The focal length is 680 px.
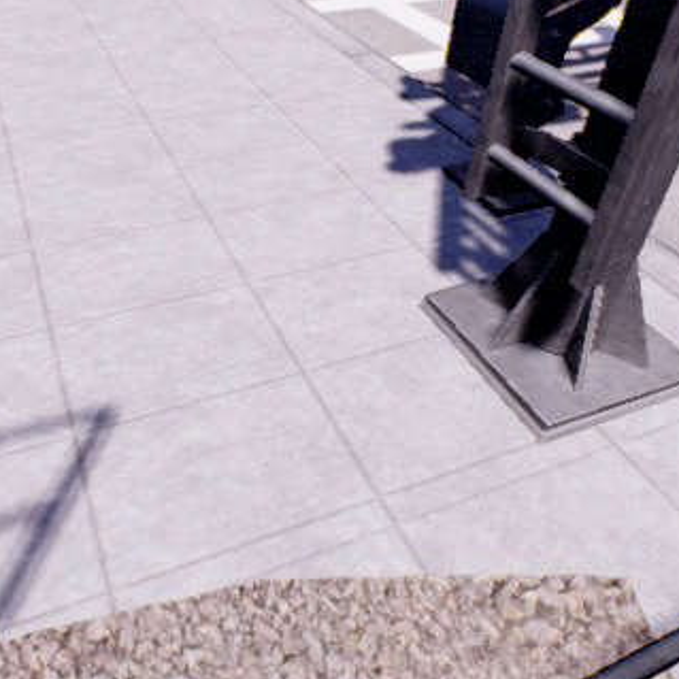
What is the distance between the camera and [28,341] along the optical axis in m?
3.72

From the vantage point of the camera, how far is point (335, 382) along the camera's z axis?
12.5 ft

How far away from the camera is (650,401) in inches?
157

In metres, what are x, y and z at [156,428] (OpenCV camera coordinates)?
(-0.94, 0.44, 3.43)

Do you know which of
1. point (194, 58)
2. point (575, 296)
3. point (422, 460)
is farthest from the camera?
point (194, 58)

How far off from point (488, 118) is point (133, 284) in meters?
2.32

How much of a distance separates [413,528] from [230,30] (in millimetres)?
6552

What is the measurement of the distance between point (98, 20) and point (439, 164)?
4.93 m

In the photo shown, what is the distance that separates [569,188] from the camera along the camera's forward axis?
3492 mm

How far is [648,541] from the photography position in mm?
3381

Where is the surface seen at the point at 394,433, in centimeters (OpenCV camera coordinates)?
(25, 44, 362)

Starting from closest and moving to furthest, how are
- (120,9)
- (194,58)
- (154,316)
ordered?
1. (154,316)
2. (194,58)
3. (120,9)

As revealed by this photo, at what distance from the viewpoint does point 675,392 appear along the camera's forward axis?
4.05 m

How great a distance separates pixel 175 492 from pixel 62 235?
2.23 m

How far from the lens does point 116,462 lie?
3254mm

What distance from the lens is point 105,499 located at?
3.11m

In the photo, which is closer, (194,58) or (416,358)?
(416,358)

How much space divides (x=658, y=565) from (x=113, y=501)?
236cm

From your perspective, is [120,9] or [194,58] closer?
[194,58]

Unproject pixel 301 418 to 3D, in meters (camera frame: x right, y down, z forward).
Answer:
(-0.22, 0.38, 3.60)

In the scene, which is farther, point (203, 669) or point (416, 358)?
point (416, 358)

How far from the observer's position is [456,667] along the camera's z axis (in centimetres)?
281

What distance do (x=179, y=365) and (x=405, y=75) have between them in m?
4.64
